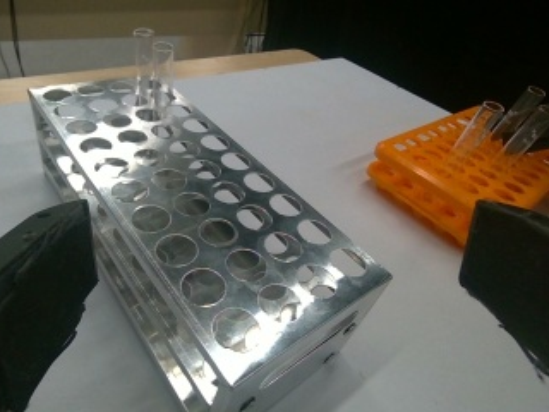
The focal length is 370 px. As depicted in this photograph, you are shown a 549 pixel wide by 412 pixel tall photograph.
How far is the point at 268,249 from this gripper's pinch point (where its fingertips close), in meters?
0.07

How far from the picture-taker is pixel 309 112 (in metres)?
0.49

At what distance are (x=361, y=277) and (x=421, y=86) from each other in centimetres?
120.0

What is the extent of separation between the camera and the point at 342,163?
40.8 centimetres

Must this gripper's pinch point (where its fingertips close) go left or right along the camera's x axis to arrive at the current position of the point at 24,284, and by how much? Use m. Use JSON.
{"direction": "left", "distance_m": 0.041}

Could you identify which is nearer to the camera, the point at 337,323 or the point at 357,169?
the point at 337,323

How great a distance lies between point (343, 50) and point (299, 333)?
1.45m

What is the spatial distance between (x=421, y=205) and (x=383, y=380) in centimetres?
17.1

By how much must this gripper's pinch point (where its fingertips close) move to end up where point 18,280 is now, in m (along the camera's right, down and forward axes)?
(-0.041, 0.010, -0.055)

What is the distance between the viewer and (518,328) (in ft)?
0.26

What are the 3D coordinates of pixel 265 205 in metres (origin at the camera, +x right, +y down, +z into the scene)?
(-0.006, 0.000, 0.206)

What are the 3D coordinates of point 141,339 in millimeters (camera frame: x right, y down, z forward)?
(-75, 76, 205)

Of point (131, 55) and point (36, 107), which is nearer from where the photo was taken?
point (36, 107)

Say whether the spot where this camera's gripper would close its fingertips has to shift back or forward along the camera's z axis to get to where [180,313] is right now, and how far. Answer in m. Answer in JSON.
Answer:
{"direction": "forward", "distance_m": 0.032}

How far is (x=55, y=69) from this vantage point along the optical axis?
1.41 m

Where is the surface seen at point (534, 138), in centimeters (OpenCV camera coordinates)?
(22.7, -6.0, 34.9)

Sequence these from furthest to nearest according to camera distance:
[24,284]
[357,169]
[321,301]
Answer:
[357,169] → [321,301] → [24,284]

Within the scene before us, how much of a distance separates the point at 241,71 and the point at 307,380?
50.5cm

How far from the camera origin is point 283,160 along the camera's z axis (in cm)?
38.7

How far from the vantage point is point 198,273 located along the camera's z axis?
16.0cm

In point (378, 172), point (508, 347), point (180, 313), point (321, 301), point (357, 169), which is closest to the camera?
point (180, 313)

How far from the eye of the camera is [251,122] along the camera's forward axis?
433mm

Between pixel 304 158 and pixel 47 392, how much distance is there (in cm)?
30.3

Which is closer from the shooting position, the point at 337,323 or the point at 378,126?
the point at 337,323

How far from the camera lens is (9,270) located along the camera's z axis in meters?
0.06

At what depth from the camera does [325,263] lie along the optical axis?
18.5cm

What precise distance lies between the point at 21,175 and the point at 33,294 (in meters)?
0.28
